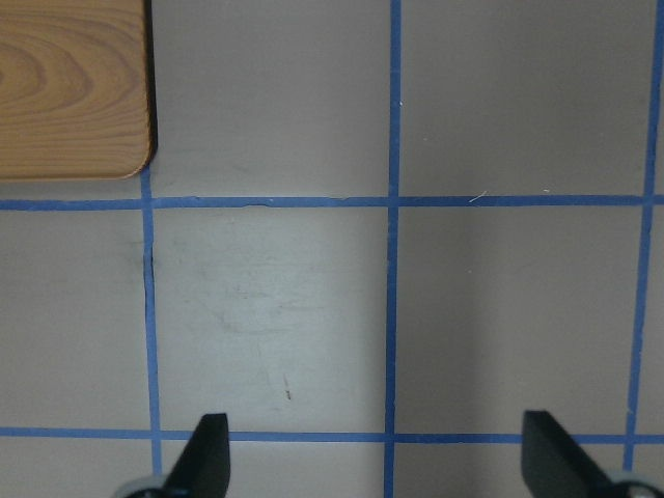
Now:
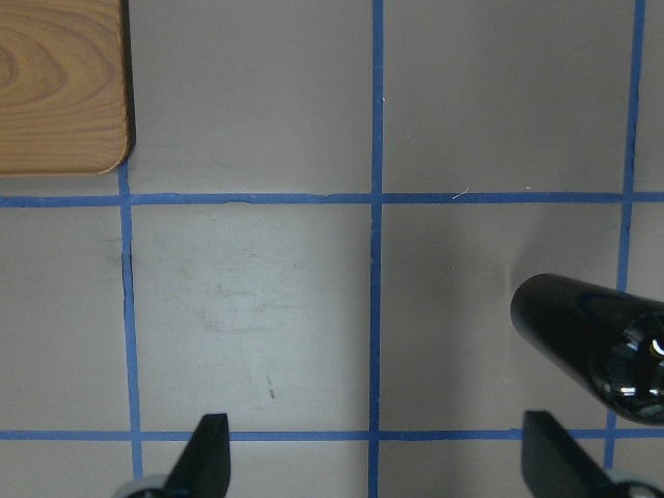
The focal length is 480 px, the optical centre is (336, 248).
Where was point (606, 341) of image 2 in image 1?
moved
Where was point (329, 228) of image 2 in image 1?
[346, 231]
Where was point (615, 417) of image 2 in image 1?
[635, 422]
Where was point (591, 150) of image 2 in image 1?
[610, 153]
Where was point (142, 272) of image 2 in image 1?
[163, 274]
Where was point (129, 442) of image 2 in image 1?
[149, 440]
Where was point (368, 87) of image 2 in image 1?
[385, 91]
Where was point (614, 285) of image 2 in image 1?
[634, 289]
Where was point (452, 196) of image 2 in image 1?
[469, 199]
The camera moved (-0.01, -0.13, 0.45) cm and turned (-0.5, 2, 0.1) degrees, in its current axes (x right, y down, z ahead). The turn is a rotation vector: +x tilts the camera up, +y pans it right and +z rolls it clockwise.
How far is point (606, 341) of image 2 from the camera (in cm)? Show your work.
In image 1: it moved, so can't triangulate
Depth ≈ 28.4 cm
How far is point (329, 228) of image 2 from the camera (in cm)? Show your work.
In image 1: (346, 231)
Lens distortion: small
With the camera's turn undone = (346, 231) rotated by (0.5, -2, -0.1) degrees = (329, 227)
Shift in y = 227 − 228 = -1 px, too small to triangulate
Depth ≈ 46.5 cm
